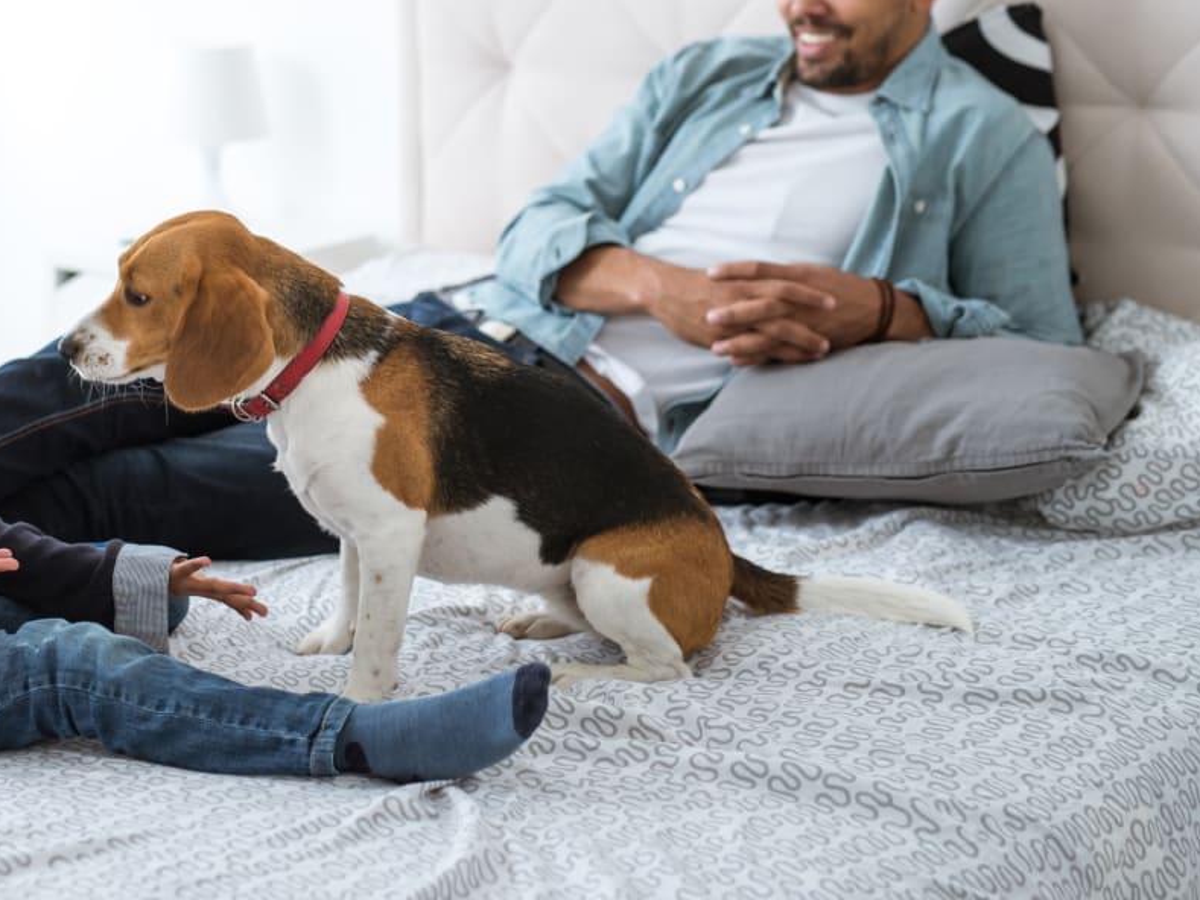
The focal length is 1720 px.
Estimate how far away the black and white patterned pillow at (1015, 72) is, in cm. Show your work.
Edges: (942, 34), (1066, 183)
Actual size ≈ 29.9 cm
Size in pixels = √((1066 − 942)² + (183 − 34)²) = 194 px
Distance from the camera = focal length × actual size ÷ size in pixels = 1720 × 29.9 ÷ 194 = 265.1 cm
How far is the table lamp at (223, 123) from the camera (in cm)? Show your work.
Edges: (206, 43), (227, 207)
Actual size ≈ 36.0 cm
Size in pixels = √((227 − 206)² + (207 − 43)²) = 165 px
Distance from the camera = focal length × actual size ÷ size in pixels = 1720 × 36.0 ÷ 165 = 375.3 cm
